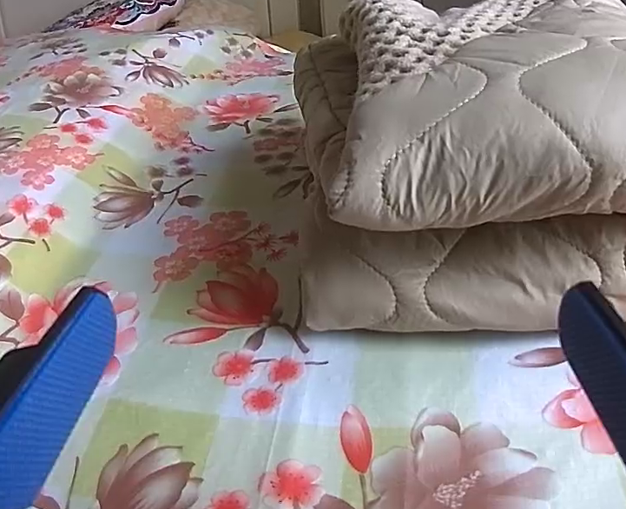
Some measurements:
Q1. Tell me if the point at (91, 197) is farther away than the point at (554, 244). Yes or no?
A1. yes

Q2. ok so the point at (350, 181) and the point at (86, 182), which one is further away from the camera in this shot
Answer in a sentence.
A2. When the point at (350, 181) and the point at (86, 182) are compared by camera distance, the farther is the point at (86, 182).

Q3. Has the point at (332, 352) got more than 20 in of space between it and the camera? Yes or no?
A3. no

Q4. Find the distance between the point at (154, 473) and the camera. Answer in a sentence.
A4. The point at (154, 473) appears at a camera distance of 8.3 in.

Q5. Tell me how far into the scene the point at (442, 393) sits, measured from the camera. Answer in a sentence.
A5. The distance between the lens and the point at (442, 393) is 9.2 in.

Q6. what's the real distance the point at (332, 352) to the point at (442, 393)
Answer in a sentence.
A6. A straight line from the point at (332, 352) to the point at (442, 393) would be 2.3 in long.

